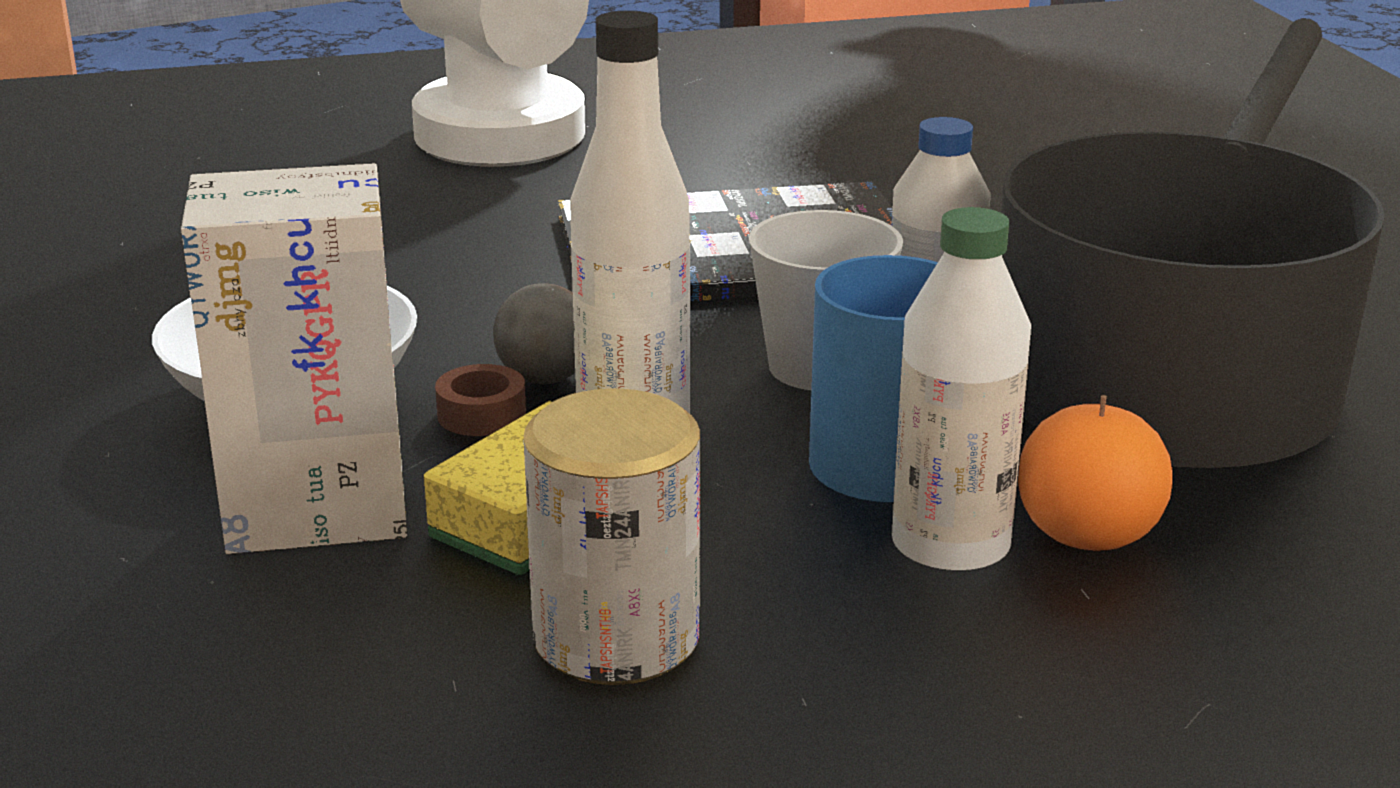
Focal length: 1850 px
The z-distance from the camera to the pot located at (1190, 324) is 928 millimeters.
The scene depth at pixel (1265, 17) is 1710 millimeters.
In camera coordinates, the bottle located at (630, 228) has a depth of 901 millimeters.
The distance between the lens and the ball located at (537, 333) is 1014 millimeters.
The distance between the lens and pixel (993, 182) is 1333 millimeters.
